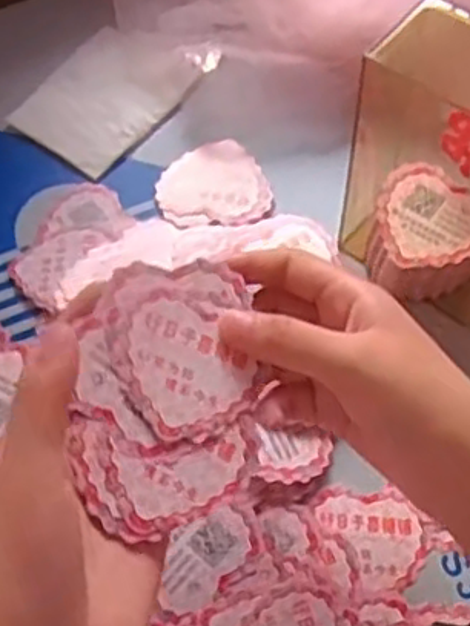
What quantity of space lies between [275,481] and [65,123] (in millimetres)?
255

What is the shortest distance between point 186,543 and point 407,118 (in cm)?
25.1

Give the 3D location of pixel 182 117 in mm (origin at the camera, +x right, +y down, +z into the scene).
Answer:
(-31, -116, 540)

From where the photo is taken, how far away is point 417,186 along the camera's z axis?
46.3 centimetres

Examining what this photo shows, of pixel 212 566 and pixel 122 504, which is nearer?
pixel 122 504

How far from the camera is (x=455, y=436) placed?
320 mm

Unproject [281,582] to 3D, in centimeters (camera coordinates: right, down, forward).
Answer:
(2.1, 12.1, 39.2)

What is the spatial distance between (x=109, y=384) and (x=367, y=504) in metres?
0.157

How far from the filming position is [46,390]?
0.947 ft

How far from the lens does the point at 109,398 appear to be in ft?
1.079

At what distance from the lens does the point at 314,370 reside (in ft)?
1.098

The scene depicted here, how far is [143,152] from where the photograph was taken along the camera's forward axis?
52.9cm

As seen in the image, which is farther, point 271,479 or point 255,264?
point 271,479

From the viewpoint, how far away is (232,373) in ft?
1.144

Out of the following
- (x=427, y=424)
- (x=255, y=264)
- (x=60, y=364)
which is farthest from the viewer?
(x=255, y=264)

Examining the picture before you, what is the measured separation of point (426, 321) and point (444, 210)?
59mm

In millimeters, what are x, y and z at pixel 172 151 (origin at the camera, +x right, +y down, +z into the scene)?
(-36, -94, 532)

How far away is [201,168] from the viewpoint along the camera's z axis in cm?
52.4

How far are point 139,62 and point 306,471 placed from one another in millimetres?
277

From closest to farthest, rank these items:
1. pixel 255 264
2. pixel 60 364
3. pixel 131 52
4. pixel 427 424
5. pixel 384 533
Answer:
1. pixel 60 364
2. pixel 427 424
3. pixel 255 264
4. pixel 384 533
5. pixel 131 52

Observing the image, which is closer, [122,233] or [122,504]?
[122,504]

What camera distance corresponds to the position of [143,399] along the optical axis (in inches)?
13.05
